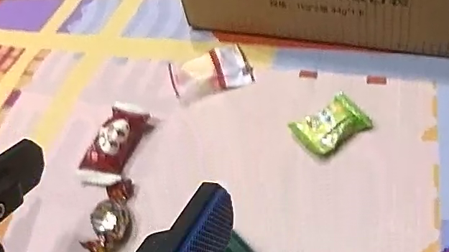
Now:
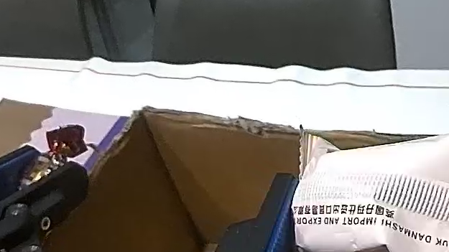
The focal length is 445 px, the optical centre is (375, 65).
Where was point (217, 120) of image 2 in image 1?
out of view
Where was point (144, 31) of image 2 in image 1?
out of view
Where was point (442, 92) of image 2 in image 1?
out of view
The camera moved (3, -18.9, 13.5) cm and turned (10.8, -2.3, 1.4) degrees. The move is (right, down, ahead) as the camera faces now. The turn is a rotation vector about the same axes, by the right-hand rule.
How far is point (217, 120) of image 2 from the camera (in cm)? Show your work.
Same point in image 1: out of view, so can't triangulate
Estimated depth ≈ 25.9 cm
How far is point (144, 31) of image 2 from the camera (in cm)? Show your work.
Same point in image 1: out of view, so can't triangulate
Estimated depth ≈ 168.2 cm
